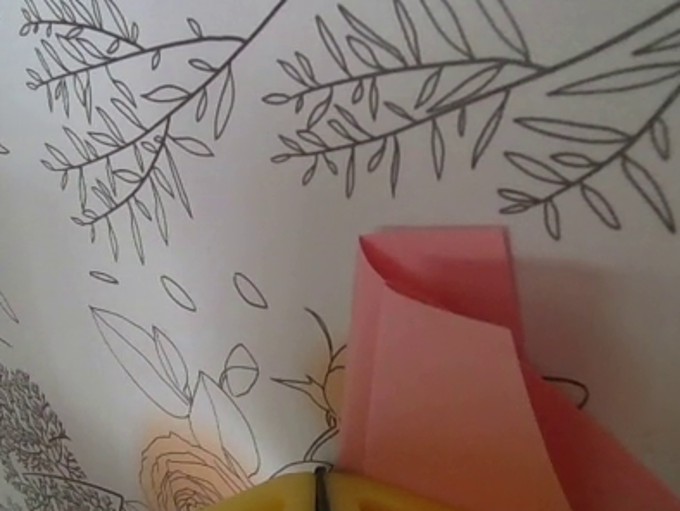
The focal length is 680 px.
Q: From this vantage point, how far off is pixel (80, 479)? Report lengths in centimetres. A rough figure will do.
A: Somewhere near 15 centimeters.
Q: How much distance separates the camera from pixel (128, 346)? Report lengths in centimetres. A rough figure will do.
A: 11 centimeters or so.
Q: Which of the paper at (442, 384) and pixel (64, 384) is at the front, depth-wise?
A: The nearer one is the paper at (442, 384).
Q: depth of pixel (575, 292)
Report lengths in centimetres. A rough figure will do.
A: It's 6 centimeters away.
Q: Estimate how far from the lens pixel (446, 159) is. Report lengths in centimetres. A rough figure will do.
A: I'd say 6 centimeters.
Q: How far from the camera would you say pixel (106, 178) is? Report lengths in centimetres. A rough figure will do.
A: 10 centimeters.
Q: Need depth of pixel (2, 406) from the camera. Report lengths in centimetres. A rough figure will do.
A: 16 centimeters from the camera.
